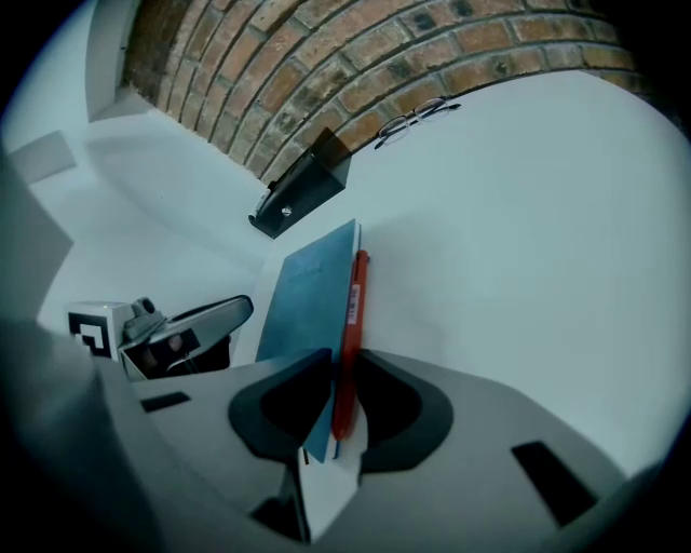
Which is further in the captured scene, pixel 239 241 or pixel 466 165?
pixel 239 241

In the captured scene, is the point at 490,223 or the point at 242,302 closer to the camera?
the point at 490,223

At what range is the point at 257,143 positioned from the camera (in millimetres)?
301

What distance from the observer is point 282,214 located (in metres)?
0.315

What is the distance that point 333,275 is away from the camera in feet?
0.496

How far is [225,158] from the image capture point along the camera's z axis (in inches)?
12.77

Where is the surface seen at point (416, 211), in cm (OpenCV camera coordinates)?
(6.3, -5.4, 13.2)

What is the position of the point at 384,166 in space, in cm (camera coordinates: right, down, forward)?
(5.7, -14.8, 20.2)

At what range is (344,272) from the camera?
0.146 m

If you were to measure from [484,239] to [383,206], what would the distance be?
10.5 cm

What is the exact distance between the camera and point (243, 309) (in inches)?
5.82

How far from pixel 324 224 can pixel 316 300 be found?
13.4cm

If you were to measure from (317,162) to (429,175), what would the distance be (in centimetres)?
16.1

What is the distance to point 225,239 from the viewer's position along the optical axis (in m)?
0.319

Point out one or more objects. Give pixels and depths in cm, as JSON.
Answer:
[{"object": "red pen", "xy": [352, 308], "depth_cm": 12.4}]

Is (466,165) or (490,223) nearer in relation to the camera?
(490,223)

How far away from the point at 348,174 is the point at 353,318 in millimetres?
261

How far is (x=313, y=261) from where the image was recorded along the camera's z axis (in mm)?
177
